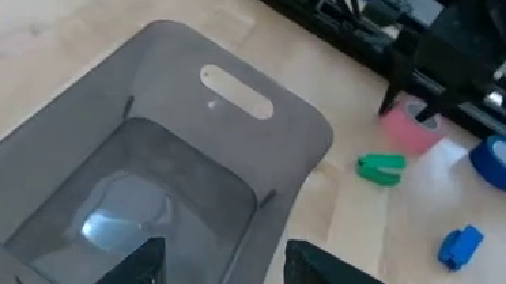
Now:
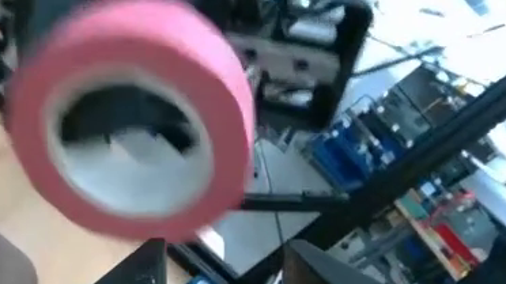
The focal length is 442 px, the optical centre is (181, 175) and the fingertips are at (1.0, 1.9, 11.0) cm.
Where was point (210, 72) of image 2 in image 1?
out of view
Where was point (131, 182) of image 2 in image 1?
out of view
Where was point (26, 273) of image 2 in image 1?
[319, 126]
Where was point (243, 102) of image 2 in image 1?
out of view
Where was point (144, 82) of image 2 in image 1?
out of view
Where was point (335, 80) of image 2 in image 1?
out of view
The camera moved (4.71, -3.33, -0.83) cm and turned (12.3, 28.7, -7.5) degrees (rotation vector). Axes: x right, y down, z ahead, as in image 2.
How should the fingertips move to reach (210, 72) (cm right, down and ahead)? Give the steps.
Same point in image 1: out of view, so can't triangulate
Estimated depth ≈ 9.4 cm
Right of the camera = (x - centre x) × depth / focal length = (210 - 181) × 9.4 / 442 = 0.6 cm
Down from the camera = (y - centre y) × depth / focal length = (72 - 175) × 9.4 / 442 = -2.2 cm
From the fingertips = (right, down, depth) - fingertips = (0.6, -2.2, 9.4) - (1.0, 1.9, 11.0) = (-0.4, -4.1, -1.6) cm
Between the fingers? no
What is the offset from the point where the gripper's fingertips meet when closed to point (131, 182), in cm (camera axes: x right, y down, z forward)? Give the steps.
Same point in image 1: out of view, so can't triangulate
Estimated depth ≈ 12.2 cm
Right of the camera = (x - centre x) × depth / focal length = (131 - 181) × 12.2 / 442 = -1.4 cm
Down from the camera = (y - centre y) × depth / focal length = (182 - 175) × 12.2 / 442 = 0.2 cm
From the fingertips = (right, down, depth) - fingertips = (-1.4, 0.2, 12.2) - (1.0, 1.9, 11.0) = (-2.4, -1.7, 1.2) cm
Between the fingers? no
